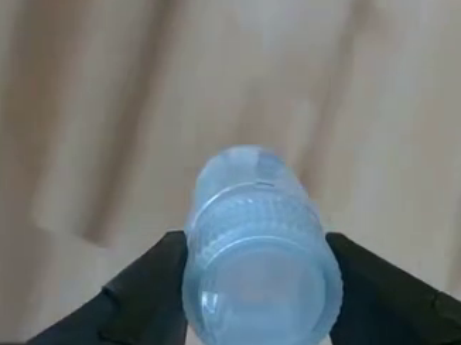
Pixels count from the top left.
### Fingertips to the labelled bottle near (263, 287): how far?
2.2 centimeters

